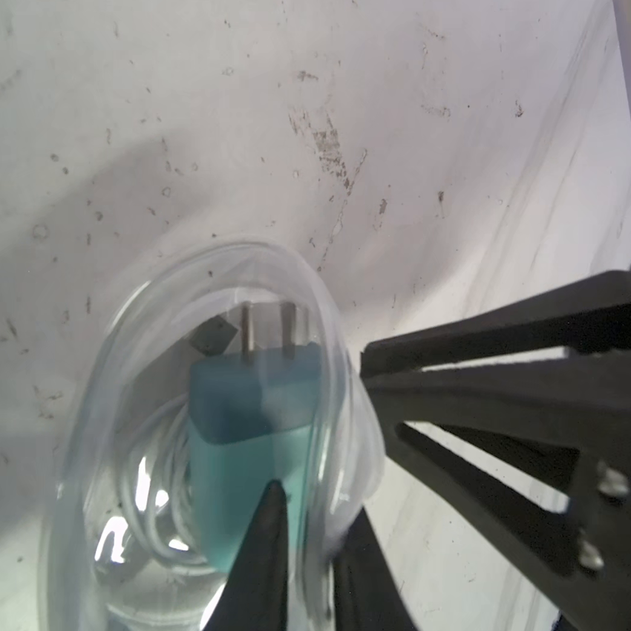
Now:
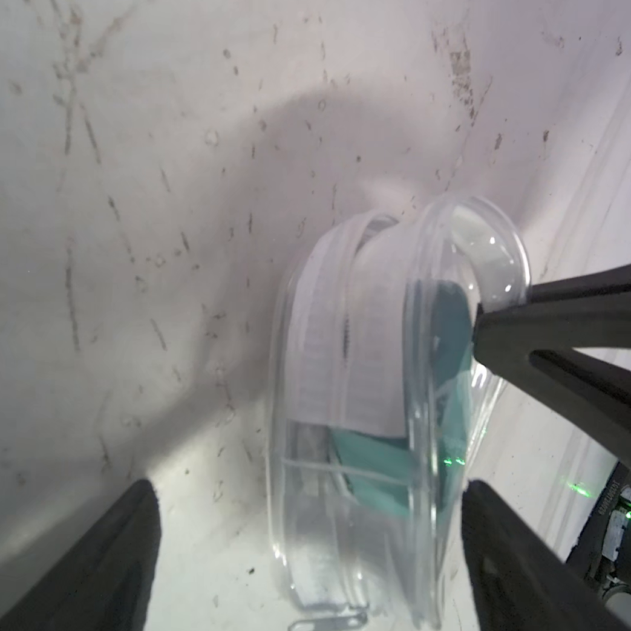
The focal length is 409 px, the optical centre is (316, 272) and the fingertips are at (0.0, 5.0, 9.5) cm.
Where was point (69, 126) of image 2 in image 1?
out of view
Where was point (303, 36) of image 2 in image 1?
[140, 135]
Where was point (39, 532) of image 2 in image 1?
out of view
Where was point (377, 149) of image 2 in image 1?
[236, 225]
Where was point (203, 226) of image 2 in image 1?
[33, 312]
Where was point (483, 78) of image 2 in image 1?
[356, 151]
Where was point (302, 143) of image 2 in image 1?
[145, 227]
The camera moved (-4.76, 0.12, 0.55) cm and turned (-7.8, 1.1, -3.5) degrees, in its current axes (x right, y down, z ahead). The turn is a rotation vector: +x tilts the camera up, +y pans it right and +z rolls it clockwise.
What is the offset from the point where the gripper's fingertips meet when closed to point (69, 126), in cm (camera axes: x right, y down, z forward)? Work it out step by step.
Same point in image 1: out of view, so can't triangulate
Depth ≈ 7.9 cm
Right of the camera ≈ -4.8 cm
Down from the camera ≈ -2.6 cm
From the fingertips = (right, down, depth) − fingertips = (-4.8, -2.6, 7.9) − (0.0, 5.0, 9.5) = (-4.8, -7.6, -1.6) cm
Between the fingers? no
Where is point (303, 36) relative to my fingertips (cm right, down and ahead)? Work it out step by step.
Same point in image 1: (140, 135)
Lens distortion: small
With the camera's turn undone = (140, 135) rotated by (7.8, -1.1, 3.5) degrees = (131, 56)
Disparity in x = 131 − 303 = -172 px
Pixels from centre = 131 − 316 = -185 px
Depth = (focal length × move right − pixels from centre × move ahead) / disparity = (409 × (-4.76) − (-185) × 0.55) / (-172) = (-1946.84 − (-101.75)) / (-172) = -1845.09 / (-172) = 10.7 cm
Right of the camera ≈ -0.3 cm
Down from the camera ≈ -5.7 cm
From the fingertips = (right, down, depth) − fingertips = (-0.3, -5.7, 10.7) − (0.0, 5.0, 9.5) = (-0.3, -10.7, 1.2) cm
Between the fingers? no
